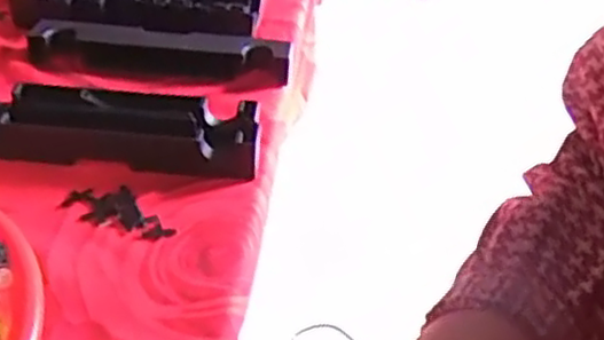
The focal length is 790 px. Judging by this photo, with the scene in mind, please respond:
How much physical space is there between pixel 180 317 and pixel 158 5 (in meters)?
0.309

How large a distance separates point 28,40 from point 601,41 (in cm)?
40.3

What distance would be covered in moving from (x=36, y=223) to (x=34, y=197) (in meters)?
0.022

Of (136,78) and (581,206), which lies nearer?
(581,206)

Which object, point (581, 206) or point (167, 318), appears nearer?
point (581, 206)

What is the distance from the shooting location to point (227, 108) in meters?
0.583

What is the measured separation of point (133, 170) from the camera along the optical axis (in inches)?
19.77

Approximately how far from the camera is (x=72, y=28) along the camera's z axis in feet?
1.937

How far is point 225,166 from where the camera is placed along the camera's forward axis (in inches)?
19.59

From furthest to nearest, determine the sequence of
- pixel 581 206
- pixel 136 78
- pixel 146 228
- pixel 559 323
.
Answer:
pixel 136 78
pixel 146 228
pixel 581 206
pixel 559 323

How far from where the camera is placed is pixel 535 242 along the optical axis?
33.5cm

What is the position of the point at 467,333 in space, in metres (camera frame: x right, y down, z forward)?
(0.065, 0.064, 0.312)

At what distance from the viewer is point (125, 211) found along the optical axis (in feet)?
1.557

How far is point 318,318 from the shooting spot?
2627mm

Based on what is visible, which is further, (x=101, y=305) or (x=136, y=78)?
(x=136, y=78)

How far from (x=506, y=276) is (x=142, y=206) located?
0.778 feet

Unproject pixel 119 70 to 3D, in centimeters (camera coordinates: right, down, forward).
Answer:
(-13.4, -7.3, 58.4)

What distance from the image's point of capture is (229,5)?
647 millimetres

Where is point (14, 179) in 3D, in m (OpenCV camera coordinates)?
(-0.178, 0.006, 0.492)

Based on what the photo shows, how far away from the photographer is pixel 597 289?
1.069 feet

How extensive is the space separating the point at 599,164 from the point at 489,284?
86mm

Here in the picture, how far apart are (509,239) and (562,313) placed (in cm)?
4.0

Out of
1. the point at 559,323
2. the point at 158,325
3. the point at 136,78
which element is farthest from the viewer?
the point at 136,78
